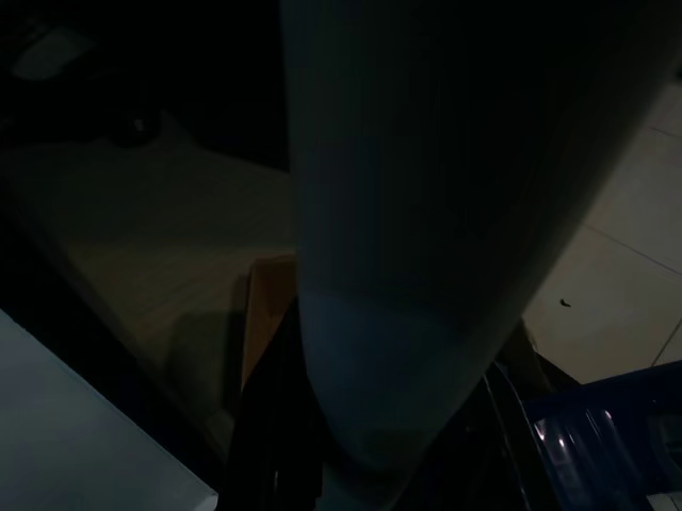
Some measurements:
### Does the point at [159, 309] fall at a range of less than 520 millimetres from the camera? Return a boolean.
False

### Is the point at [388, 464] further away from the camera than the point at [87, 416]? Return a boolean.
False

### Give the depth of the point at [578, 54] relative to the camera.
About 44 millimetres

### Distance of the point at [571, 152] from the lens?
About 48 millimetres

